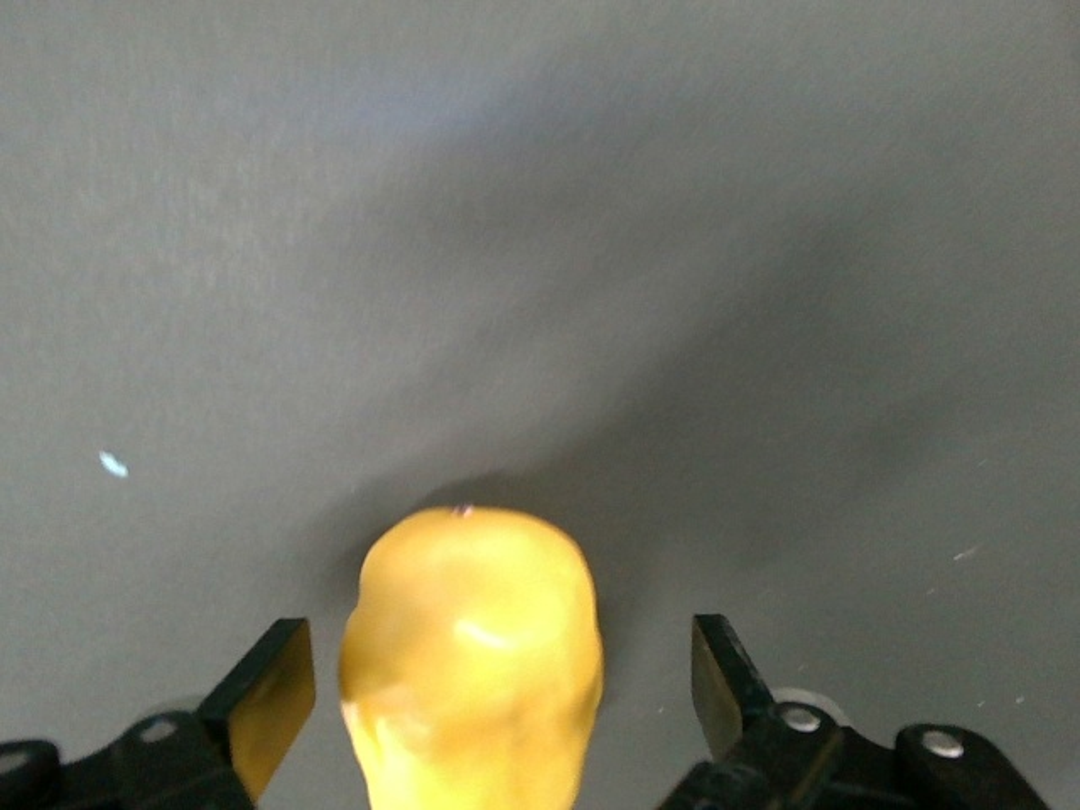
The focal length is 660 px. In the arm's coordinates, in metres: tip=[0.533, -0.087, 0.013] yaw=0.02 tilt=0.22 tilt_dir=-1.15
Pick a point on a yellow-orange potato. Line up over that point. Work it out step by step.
Yellow-orange potato: pixel (475, 648)
Where the gripper would land: (504, 659)
Gap right in the picture ≈ -0.006 m
Gap up in the picture ≈ 0.019 m
Picture right, in the arm's axes = (cos(yaw), sin(yaw)) = (cos(0.02), sin(0.02)) = (1.000, 0.020)
Picture up, in the arm's axes = (-sin(yaw), cos(yaw)) = (-0.020, 1.000)
Move = gap right × picture right + gap up × picture up = -0.006 × (1.000, 0.020) + 0.019 × (-0.020, 1.000) = (-0.006, 0.019) m
Target = tip + move = (0.533, -0.087) + (-0.006, 0.019) = (0.527, -0.068) m
Distance to move = √((-0.006)² + 0.019²) = 0.01992 m
Already lined up (within 0.02 m)? 0.01992 < 0.02, so yes
